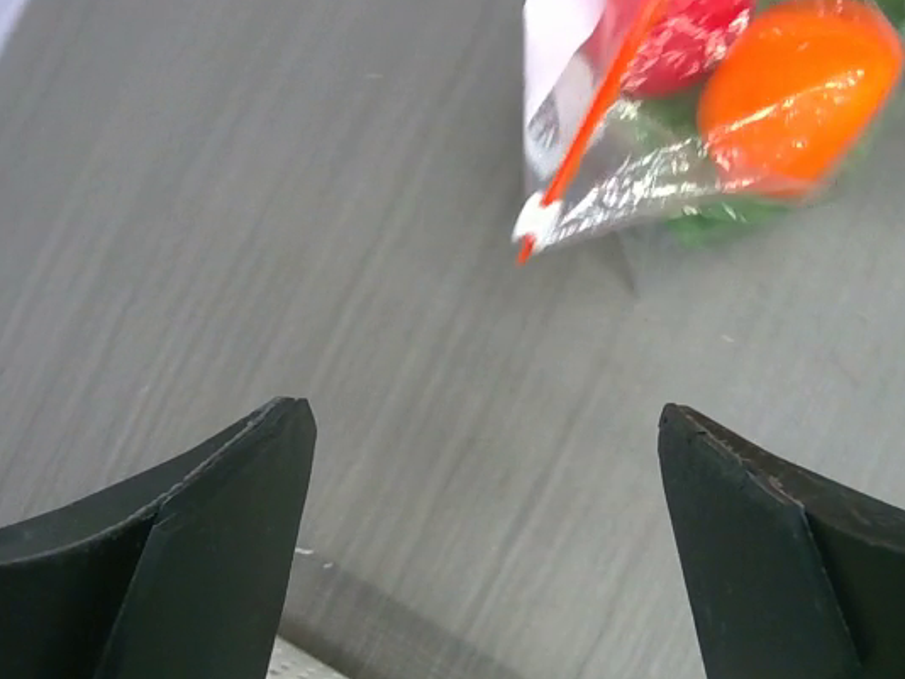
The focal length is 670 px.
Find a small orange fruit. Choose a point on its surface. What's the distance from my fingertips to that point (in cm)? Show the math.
Where the fingertips would meet: pixel (484, 415), depth ≈ 14.9 cm
Small orange fruit: pixel (797, 92), depth ≈ 22.1 cm
Forward = object depth − fingertip depth = 22.1 − 14.9 = 7.2 cm
Right of the fingertips ≈ 10.3 cm
Down from the fingertips ≈ -9.9 cm
Distance = √(forward² + right² + down²) = √(7.2² + 10.3² + (-9.9)²) = 16.0 cm
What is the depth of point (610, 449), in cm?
37.0
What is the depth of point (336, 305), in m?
0.403
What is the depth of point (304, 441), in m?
0.143
